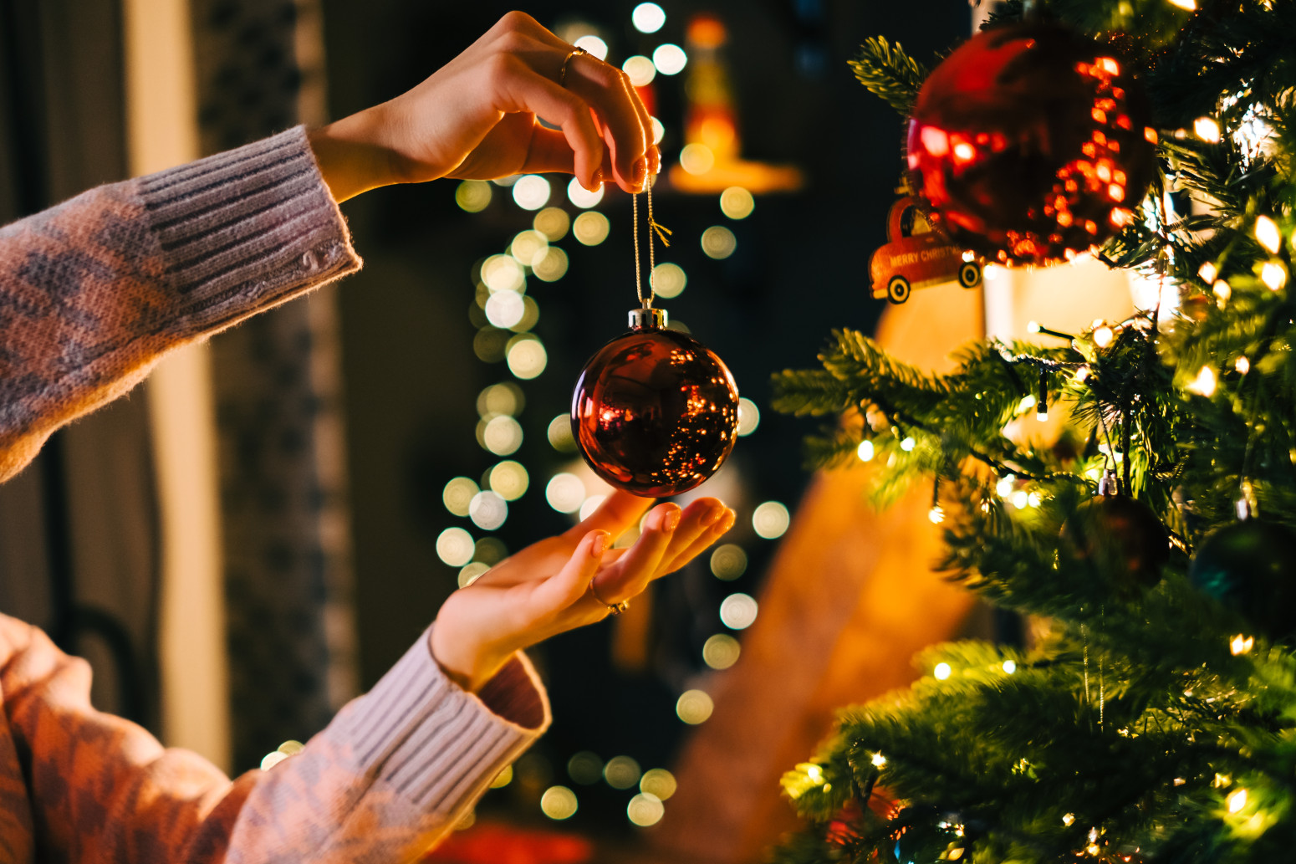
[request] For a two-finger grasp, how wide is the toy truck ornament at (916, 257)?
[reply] The breadth of the toy truck ornament at (916, 257) is about 5.1 cm.
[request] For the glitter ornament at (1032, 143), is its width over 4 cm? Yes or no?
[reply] yes
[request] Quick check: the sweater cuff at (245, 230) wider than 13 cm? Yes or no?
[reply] no
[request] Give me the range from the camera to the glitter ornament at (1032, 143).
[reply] The depth of the glitter ornament at (1032, 143) is 44.7 cm.
